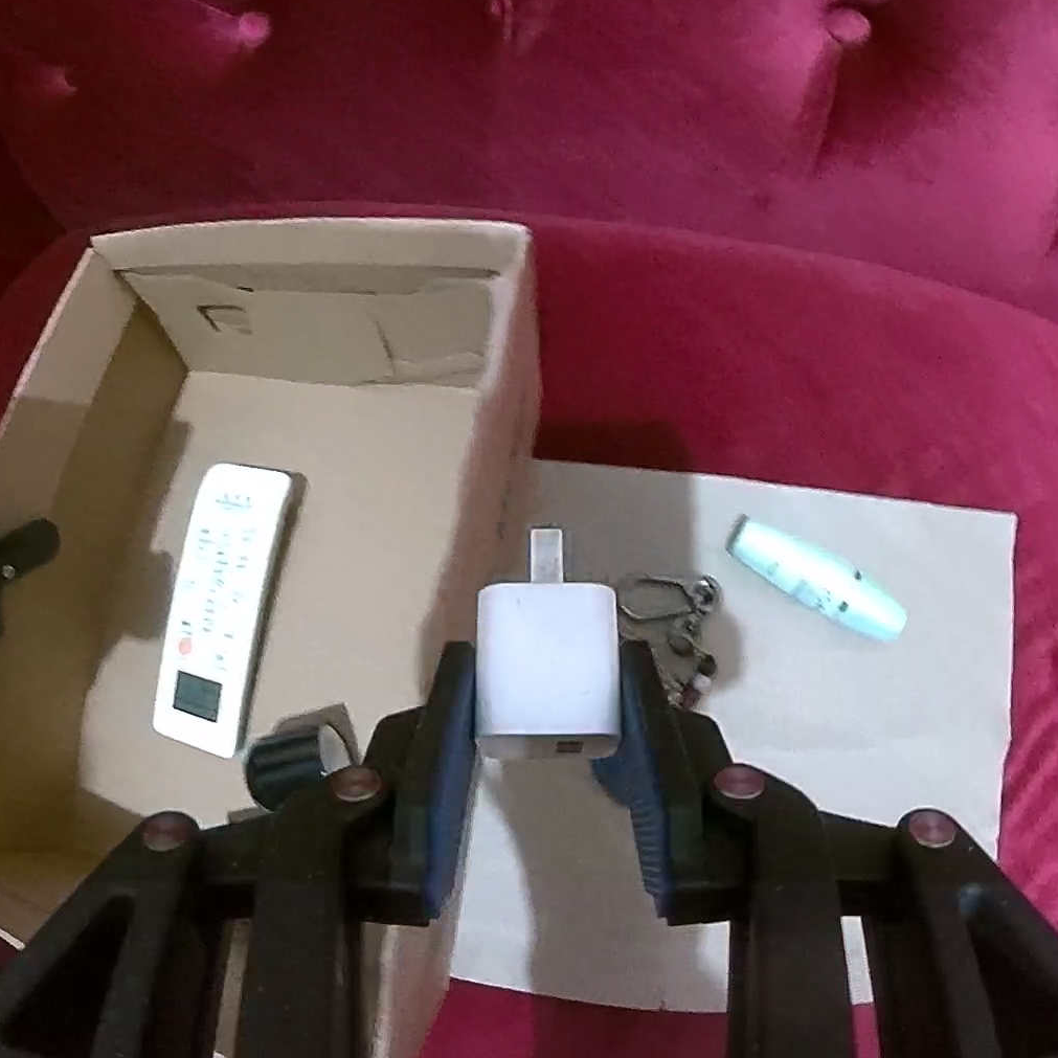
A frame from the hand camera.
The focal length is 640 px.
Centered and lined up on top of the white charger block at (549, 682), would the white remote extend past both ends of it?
yes
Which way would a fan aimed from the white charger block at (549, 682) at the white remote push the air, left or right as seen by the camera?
left
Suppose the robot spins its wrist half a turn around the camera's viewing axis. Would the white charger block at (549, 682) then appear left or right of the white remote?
left
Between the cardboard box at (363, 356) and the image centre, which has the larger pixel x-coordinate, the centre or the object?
the centre
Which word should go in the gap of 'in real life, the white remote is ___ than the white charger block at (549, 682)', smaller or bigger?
bigger
